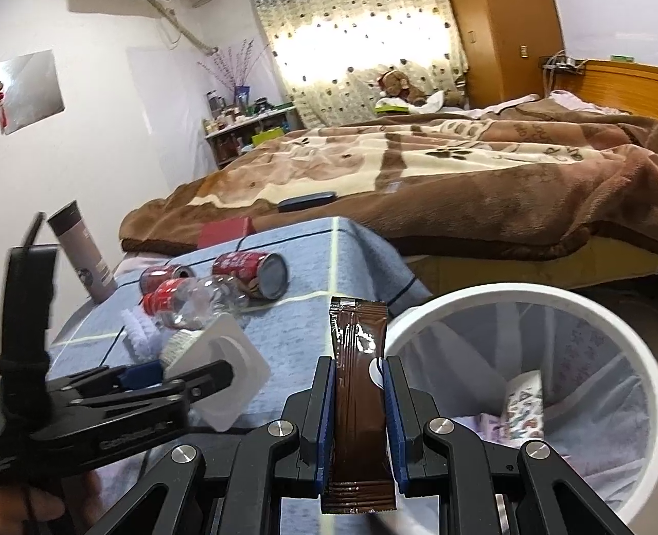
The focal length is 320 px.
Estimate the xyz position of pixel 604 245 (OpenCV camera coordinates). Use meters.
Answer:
(0.595, -0.061, 0.497)

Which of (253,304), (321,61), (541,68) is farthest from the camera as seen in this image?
(321,61)

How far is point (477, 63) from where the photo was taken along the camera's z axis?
1.76 m

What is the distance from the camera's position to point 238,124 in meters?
2.22

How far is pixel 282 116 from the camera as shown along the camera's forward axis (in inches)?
88.32

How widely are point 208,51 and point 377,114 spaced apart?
1.62 meters

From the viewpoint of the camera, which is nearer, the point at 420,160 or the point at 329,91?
the point at 420,160

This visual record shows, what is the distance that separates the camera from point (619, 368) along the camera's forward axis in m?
0.17

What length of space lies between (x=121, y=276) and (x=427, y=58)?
2580mm

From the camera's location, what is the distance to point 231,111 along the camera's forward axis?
227.8 centimetres

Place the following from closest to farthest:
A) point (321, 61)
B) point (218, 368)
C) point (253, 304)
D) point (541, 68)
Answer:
point (218, 368) < point (253, 304) < point (541, 68) < point (321, 61)

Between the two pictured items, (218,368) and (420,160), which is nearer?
(218,368)

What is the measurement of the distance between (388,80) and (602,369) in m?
2.54

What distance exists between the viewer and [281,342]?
0.28 meters

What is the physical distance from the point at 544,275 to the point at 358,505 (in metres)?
0.64

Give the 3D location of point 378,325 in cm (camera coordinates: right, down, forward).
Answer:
(2.1, 2.4, 13.0)

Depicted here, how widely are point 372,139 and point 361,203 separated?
0.64 meters

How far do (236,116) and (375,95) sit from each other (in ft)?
3.72

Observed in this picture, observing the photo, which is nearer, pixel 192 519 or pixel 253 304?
pixel 192 519

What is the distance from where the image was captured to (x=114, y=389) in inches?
6.82

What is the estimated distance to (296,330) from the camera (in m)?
0.29

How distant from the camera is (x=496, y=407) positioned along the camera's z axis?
29.1 centimetres

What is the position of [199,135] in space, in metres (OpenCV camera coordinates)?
(-1.022, -1.043, 2.195)
